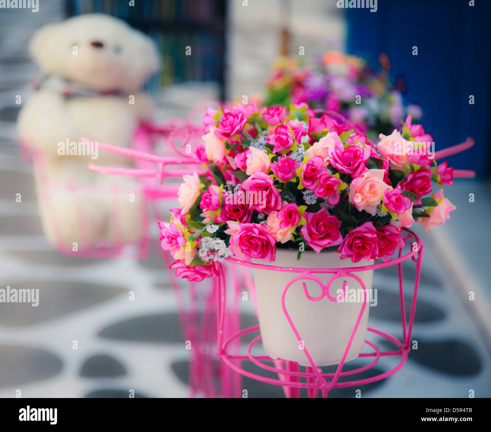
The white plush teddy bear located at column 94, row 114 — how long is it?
Roughly 13.6 inches at its longest.
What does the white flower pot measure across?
Roughly 5.1 inches.
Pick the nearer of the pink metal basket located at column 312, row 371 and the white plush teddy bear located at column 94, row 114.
The pink metal basket is closer.
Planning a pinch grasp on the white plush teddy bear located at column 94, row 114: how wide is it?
7.7 inches or so.
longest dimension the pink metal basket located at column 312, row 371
I make the pink metal basket located at column 312, row 371 about 7.5 inches.
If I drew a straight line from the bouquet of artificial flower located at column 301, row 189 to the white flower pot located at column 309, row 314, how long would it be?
roughly 4.6 inches
